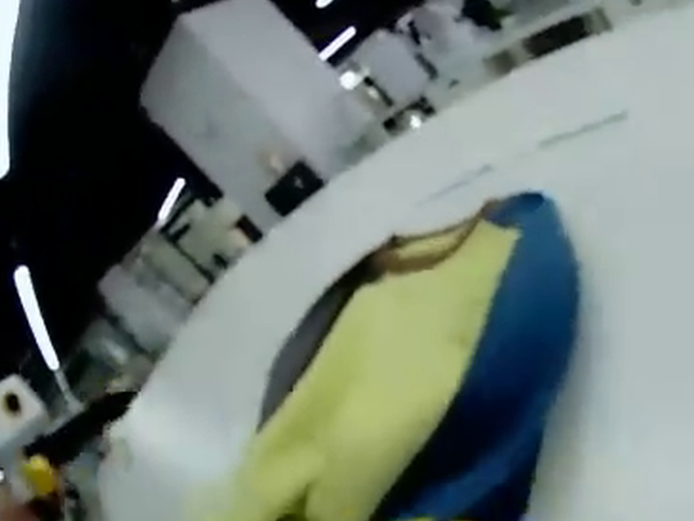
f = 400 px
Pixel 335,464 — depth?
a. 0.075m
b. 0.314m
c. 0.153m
c.
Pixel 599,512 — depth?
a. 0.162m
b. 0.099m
b.
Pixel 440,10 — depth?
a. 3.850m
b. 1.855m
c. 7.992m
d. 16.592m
a.
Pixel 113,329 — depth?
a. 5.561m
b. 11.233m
a.
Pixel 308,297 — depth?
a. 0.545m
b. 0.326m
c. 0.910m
a.
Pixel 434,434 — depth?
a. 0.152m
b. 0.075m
a.
